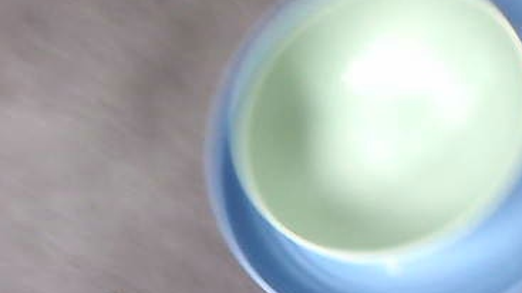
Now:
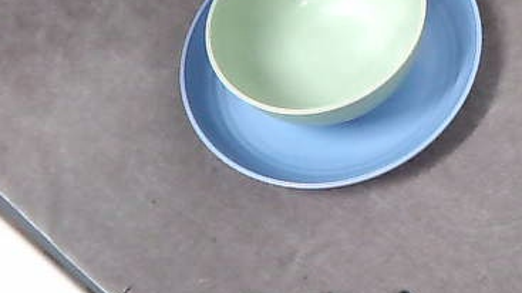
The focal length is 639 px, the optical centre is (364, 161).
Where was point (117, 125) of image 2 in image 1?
[22, 193]
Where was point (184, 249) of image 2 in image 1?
out of view
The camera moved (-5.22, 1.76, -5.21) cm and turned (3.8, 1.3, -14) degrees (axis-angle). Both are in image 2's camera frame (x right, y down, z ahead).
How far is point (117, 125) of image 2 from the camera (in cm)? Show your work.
Same point in image 1: (22, 193)
Lens distortion: small
Corrected for the turn = (22, 193) rotated by (-3.8, -1.3, 14) degrees = (0, 149)
Shift in x = 0 - 117 = -117 px
Pixels from centre = 0 - 364 = -364 px
Depth = (focal length * move right - pixels from centre * move ahead) / shift = (639 * (-5.22) - (-364) * (-5.21)) / (-117) = (-3335.58 - 1896.44) / (-117) = -5232.02 / (-117) = 44.7 cm
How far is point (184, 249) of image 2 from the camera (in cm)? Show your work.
Same point in image 1: out of view, so can't triangulate
Depth: about 40.4 cm
